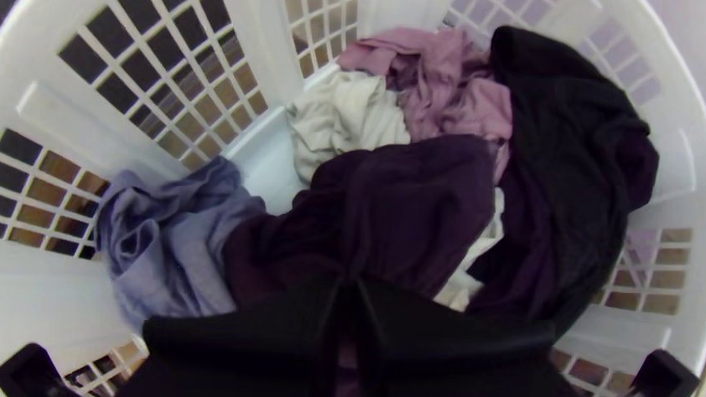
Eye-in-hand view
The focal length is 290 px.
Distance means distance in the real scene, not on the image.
Judging from the image, how far is the spot at pixel (568,36) from the spot at pixel (507,54)? Answer in a sentence. -> The distance separating the spot at pixel (568,36) and the spot at pixel (507,54) is roughly 66 mm.
Tell which is farther away: the spot at pixel (178,361) or the spot at pixel (568,56). Answer in a sentence. -> Checking the spot at pixel (178,361) against the spot at pixel (568,56), the farther from the camera turns out to be the spot at pixel (568,56).
I'm trying to tell which is farther from the camera, the spot at pixel (146,172) or the spot at pixel (181,178). Answer in a sentence. -> Out of the spot at pixel (146,172) and the spot at pixel (181,178), the one further from the camera is the spot at pixel (181,178).
Depth estimate for the spot at pixel (217,144), please. Answer in a sentence. -> The depth at the spot at pixel (217,144) is 244 mm.
Give me the depth of the spot at pixel (507,54). Answer in a sentence. -> In camera coordinates, the spot at pixel (507,54) has a depth of 208 mm.
